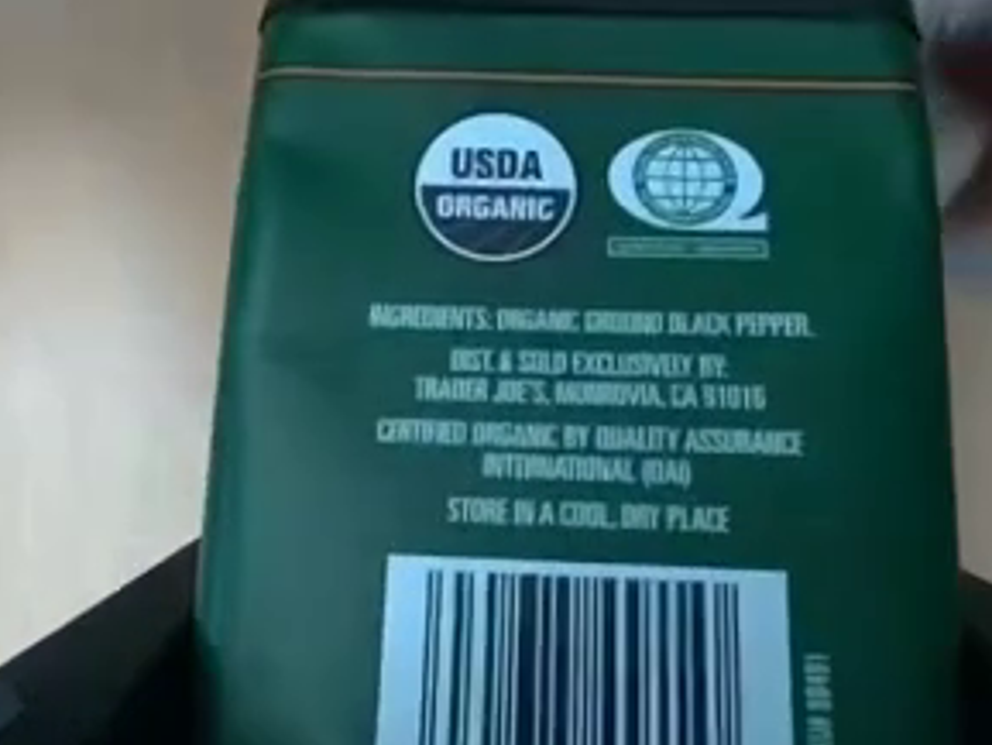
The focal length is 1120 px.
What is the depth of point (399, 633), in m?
0.077
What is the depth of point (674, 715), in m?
0.073
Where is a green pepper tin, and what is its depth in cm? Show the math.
Pixel: (581, 609)
Edge pixels: (211, 480), (949, 480)
Span in the image = 949 − 211 = 738 px
Actual span ≈ 5.3 cm
Distance from the camera = focal length × actual span / span in the image = 1120 × 5.3 / 738 = 8.0 cm
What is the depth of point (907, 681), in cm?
7.4
